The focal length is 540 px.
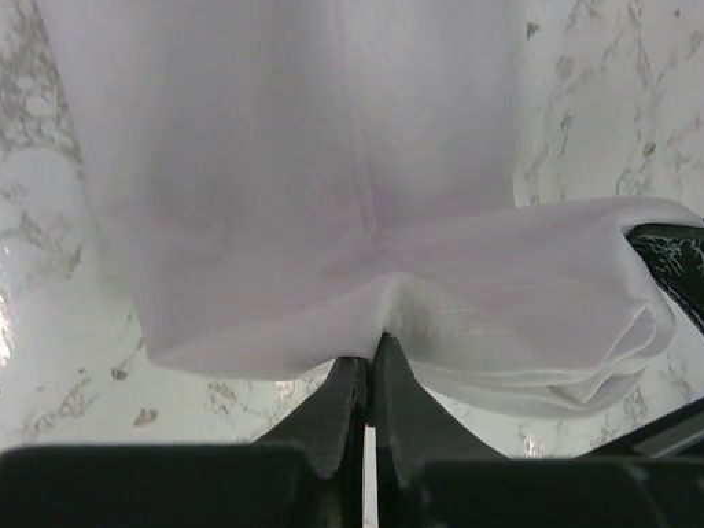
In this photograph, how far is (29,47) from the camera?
196 mm

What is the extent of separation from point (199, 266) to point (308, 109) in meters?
0.084

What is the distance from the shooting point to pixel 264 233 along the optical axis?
9.68 inches

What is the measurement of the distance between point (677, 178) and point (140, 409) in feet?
1.205

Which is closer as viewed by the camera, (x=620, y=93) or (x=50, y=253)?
(x=50, y=253)

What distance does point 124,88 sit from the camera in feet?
0.693

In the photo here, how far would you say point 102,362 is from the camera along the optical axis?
0.762 ft

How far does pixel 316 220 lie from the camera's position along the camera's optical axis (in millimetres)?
254

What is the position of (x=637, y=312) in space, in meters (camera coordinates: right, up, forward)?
(0.092, -0.015, 0.167)

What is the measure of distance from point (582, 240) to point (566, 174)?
0.148m

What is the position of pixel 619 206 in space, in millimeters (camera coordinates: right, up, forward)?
(97, 21, 191)

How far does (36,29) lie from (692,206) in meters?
0.407

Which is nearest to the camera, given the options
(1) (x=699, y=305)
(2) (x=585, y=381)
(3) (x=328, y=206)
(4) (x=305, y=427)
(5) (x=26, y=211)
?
(4) (x=305, y=427)

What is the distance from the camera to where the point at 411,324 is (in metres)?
0.158

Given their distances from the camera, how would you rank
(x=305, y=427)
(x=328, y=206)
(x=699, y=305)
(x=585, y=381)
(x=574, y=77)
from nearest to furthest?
1. (x=305, y=427)
2. (x=585, y=381)
3. (x=699, y=305)
4. (x=328, y=206)
5. (x=574, y=77)

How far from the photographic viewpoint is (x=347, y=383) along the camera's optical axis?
4.31 inches

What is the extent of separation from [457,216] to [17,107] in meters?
0.200

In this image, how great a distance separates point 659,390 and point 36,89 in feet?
1.514

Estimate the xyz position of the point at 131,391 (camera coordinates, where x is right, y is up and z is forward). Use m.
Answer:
(-0.098, -0.057, 0.241)

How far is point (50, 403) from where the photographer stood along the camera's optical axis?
0.746ft

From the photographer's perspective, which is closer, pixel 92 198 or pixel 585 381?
pixel 585 381

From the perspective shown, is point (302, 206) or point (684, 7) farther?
point (684, 7)

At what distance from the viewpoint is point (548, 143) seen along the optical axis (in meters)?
0.308
